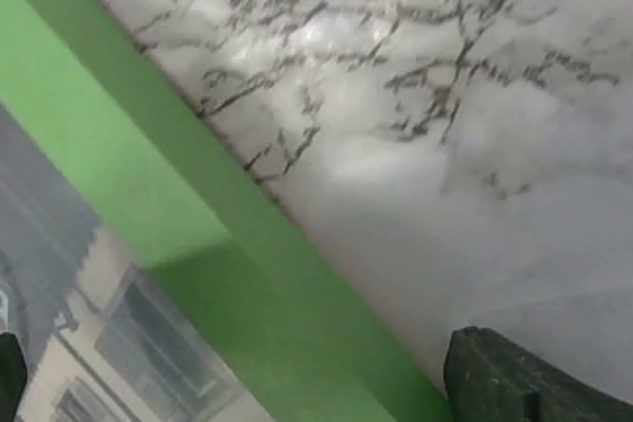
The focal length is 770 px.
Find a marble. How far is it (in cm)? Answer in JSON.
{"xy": [532, 34], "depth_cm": 13.0}
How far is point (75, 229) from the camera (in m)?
0.186
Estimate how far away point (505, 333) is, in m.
0.148
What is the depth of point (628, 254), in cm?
13.4
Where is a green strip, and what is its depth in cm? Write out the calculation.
Pixel: (258, 292)
Opposite edges: (128, 242), (227, 157)
Span in pixels = sqrt((227 - 128)^2 + (242 - 157)^2) = 130 px
True span: about 2.6 cm
Distance = focal length * true span / span in pixels = 770 * 2.6 / 130 = 15.4 cm
